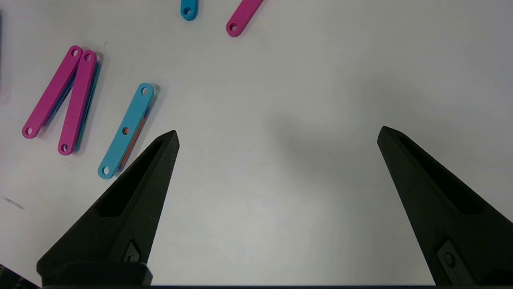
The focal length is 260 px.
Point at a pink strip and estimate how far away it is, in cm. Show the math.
Pixel: (66, 69)
Edges: (26, 137), (80, 47)
Span in the image = √((80 − 26)² + (137 − 47)²) = 105 px
True span ≈ 12.9 cm
Depth = focal length × true span / span in the image = 260 × 12.9 / 105 = 31.9 cm
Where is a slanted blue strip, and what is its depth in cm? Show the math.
Pixel: (141, 100)
Edges: (103, 178), (149, 84)
Span in the image = √((149 − 103)² + (178 − 84)²) = 105 px
True span ≈ 11.7 cm
Depth = focal length × true span / span in the image = 260 × 11.7 / 105 = 29.0 cm
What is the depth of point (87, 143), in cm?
31.4
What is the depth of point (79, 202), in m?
0.308
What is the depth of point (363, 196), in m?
0.254
